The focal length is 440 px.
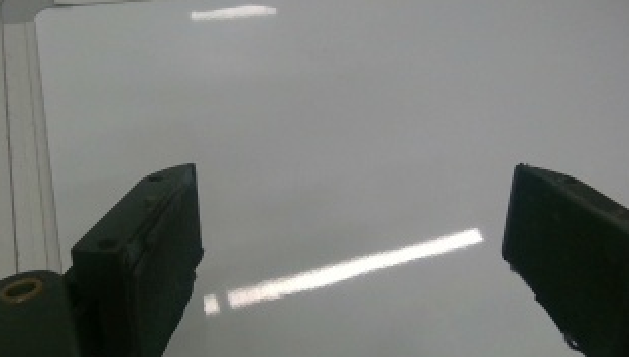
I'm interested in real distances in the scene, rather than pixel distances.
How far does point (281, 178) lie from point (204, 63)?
59 mm

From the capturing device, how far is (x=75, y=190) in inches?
5.40

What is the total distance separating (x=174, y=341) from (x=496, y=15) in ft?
0.718

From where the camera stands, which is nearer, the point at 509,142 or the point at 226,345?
the point at 226,345

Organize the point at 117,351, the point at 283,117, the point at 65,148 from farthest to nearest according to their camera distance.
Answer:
the point at 283,117
the point at 65,148
the point at 117,351

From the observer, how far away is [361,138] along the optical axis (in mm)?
172

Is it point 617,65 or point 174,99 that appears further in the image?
point 617,65

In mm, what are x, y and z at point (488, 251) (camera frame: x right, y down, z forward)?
(62, 26, 157)

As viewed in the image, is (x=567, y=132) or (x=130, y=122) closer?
(x=130, y=122)

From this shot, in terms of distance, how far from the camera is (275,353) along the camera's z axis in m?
0.125

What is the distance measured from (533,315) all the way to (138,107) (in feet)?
0.510

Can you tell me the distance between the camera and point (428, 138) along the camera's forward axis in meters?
0.179

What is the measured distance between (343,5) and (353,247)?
123mm

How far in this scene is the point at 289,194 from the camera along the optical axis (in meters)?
0.152

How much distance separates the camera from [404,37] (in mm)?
208

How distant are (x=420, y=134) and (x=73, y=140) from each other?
0.128 m

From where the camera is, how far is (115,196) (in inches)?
5.47

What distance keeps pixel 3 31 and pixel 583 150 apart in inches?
9.39

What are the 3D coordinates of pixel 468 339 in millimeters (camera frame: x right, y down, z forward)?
(49, 51, 138)

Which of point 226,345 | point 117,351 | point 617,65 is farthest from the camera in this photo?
point 617,65

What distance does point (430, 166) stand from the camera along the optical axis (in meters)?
0.171

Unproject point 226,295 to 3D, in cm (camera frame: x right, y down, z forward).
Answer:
(-2.6, 3.5, 13.0)

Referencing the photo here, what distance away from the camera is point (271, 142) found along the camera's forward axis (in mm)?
162
